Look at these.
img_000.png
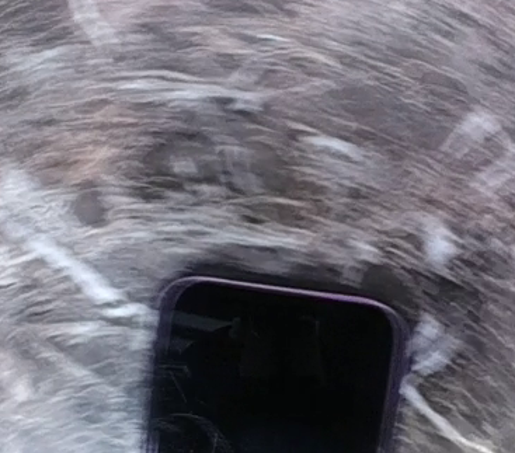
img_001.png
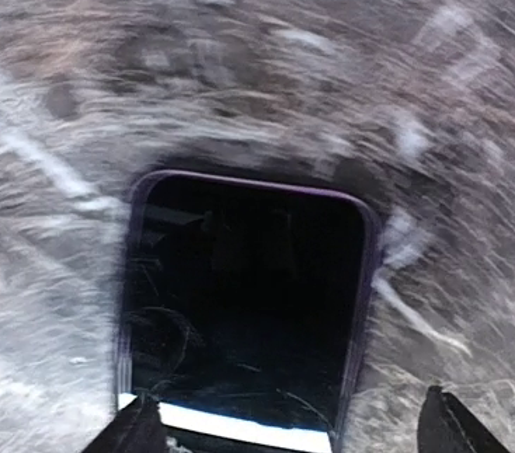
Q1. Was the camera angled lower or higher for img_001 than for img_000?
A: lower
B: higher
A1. A

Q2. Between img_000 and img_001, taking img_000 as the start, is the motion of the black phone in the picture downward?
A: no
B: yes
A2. A

